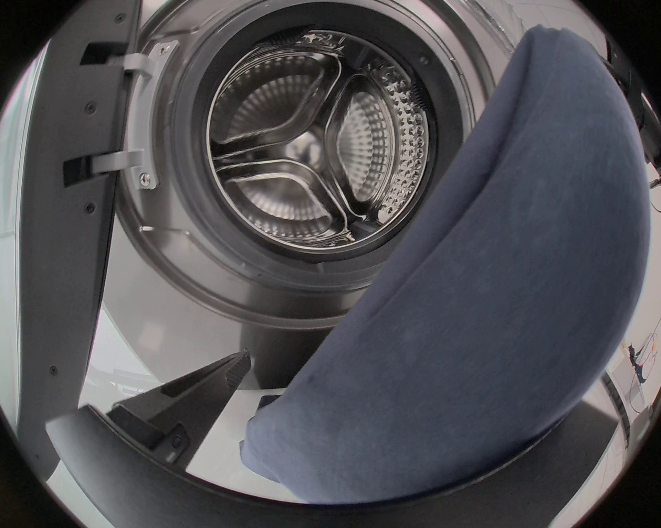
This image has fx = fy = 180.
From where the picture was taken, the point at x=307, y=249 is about 28 centimetres away.
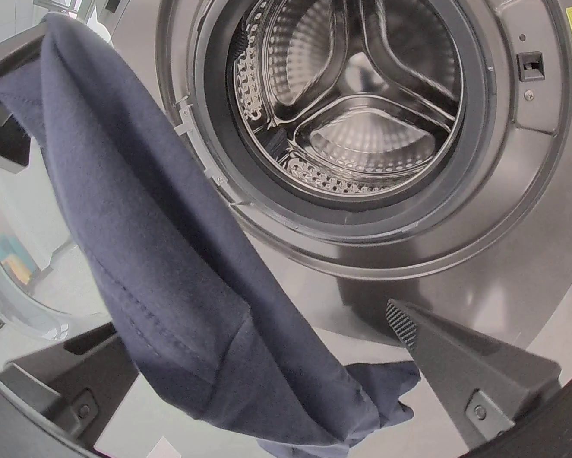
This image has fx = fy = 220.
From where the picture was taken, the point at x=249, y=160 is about 34 centimetres away.
